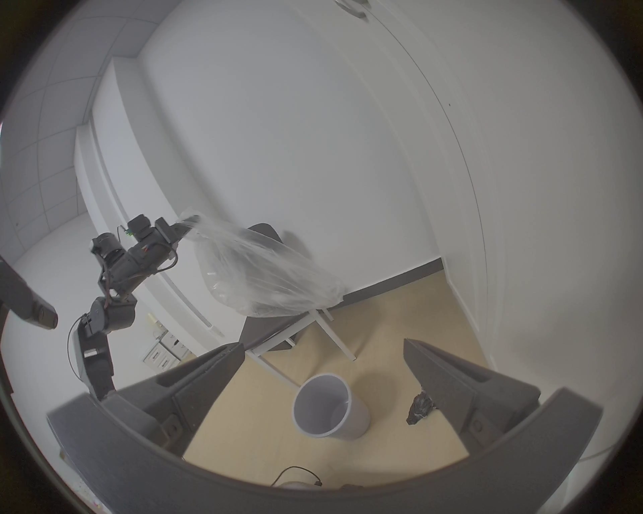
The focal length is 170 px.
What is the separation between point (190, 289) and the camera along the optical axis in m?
1.079

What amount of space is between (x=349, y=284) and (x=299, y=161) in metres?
0.791

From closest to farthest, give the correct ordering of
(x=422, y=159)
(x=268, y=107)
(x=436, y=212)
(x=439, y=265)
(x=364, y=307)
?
(x=422, y=159) < (x=436, y=212) < (x=268, y=107) < (x=439, y=265) < (x=364, y=307)

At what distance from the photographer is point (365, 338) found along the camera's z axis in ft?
2.908

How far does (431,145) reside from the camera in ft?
0.959

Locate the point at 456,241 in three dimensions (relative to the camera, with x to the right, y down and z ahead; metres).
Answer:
(0.388, -0.051, 0.420)

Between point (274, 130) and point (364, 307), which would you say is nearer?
point (274, 130)

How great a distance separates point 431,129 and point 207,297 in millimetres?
1415

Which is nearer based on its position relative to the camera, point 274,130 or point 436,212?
point 436,212

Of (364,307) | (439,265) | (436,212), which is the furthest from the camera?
(364,307)

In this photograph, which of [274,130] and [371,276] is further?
[371,276]

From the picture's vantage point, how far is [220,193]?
96.7 cm

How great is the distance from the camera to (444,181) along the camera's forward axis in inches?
12.90

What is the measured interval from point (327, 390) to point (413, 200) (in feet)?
3.150

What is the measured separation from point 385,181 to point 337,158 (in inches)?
10.33

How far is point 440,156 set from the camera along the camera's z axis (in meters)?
0.284

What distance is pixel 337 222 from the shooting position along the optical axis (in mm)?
934

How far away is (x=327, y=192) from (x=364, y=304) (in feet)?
2.426

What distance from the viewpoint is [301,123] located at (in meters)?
0.713

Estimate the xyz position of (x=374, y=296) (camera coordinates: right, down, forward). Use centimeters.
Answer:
(35.3, 25.6, 112.3)

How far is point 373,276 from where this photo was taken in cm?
105.7

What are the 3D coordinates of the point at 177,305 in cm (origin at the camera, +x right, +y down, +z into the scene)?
(-124.7, 39.9, 120.1)

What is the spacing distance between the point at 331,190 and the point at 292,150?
28.9cm
